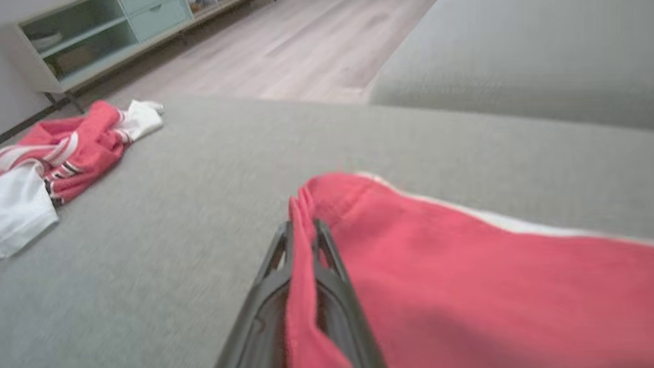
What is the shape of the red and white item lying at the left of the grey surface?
It is an irregular, crumpled heap.
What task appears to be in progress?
The gripper appears to be handling a piece of clothing or cloth, possibly to fold it or pick it up.
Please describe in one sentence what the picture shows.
A gripper holds a piece of red fabric with a white edge above a grey upholstered surface, with another red and white cloth item lying to the left and a low cabinet on a wooden floor in the background.
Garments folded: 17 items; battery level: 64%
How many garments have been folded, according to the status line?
17 items
Tell me how far into the scene point column 619, row 97 sits, measured from the camera. Report lengths in millimeters. Digits only.
365
Estimate how far from the lens the cloth at column 495, row 282 is. Report lengths in millimeters. Digits only.
144
